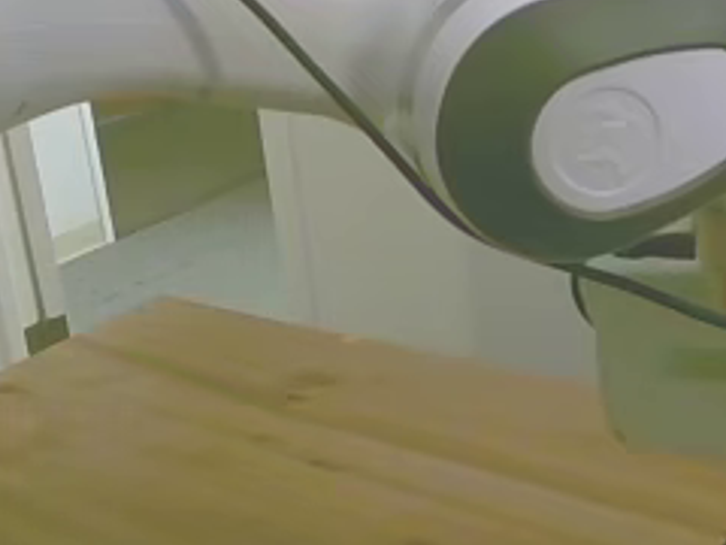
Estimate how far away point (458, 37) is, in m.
0.370
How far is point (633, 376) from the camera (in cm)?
49.4
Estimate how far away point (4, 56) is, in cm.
35.5
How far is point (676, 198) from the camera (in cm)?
36.4
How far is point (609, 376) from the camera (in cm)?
50.1
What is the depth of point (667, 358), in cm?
48.3
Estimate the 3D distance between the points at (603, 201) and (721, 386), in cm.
15.0
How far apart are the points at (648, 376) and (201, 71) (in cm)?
22.1
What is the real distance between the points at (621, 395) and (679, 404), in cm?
2.5
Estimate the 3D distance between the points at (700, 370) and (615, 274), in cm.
5.1
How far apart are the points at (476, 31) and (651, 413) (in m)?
0.215
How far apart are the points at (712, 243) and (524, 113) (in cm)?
11.3
